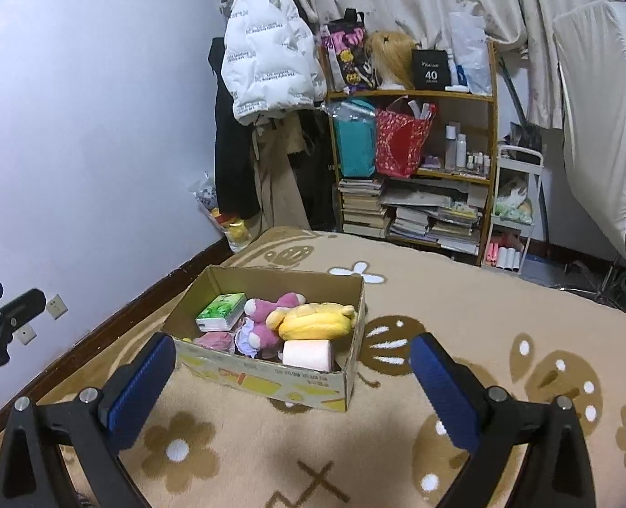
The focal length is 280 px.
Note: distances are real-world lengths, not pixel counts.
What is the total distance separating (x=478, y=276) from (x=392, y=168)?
0.654m

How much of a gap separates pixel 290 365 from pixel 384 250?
0.397 m

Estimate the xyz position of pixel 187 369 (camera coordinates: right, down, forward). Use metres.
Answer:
(-0.196, 0.185, 0.386)

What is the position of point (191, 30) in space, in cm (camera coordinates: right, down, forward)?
(-58.4, -113.8, 97.2)

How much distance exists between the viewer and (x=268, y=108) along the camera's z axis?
83.1 cm

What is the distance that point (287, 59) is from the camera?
2.590 feet

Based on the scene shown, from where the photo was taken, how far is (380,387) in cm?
33.6

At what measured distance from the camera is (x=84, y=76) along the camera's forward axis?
2.172ft

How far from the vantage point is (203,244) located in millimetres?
1404

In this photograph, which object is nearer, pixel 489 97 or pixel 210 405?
pixel 210 405

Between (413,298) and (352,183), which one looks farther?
(352,183)

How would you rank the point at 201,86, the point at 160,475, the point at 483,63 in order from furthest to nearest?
the point at 201,86 → the point at 483,63 → the point at 160,475

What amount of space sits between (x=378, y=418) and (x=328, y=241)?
44.6 centimetres

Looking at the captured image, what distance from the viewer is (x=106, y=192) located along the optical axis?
916 mm

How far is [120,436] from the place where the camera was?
53 millimetres

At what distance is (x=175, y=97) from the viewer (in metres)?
1.047

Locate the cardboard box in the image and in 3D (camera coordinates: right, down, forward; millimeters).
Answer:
[276, 375], at (-38, 133, 283)

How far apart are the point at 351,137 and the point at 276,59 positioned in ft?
1.382
